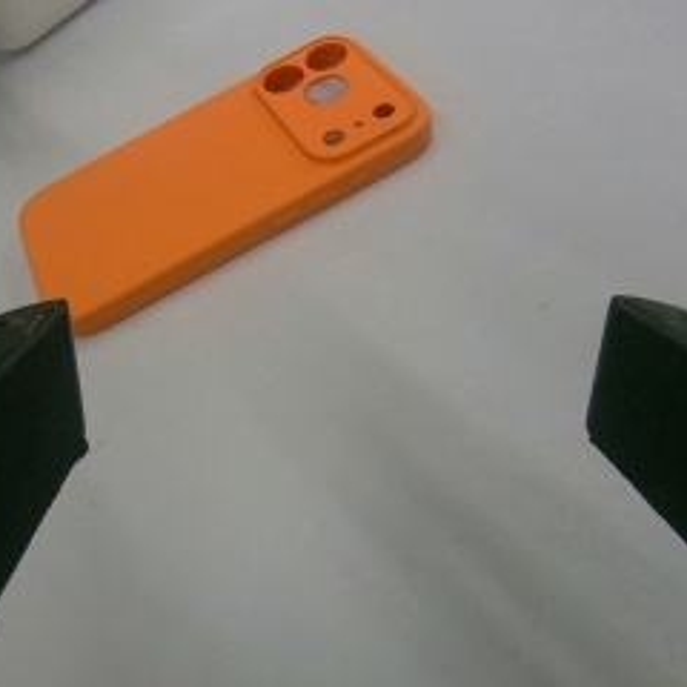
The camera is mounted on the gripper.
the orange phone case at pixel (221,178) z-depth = 22.6 cm
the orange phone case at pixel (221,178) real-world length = 15.1 cm
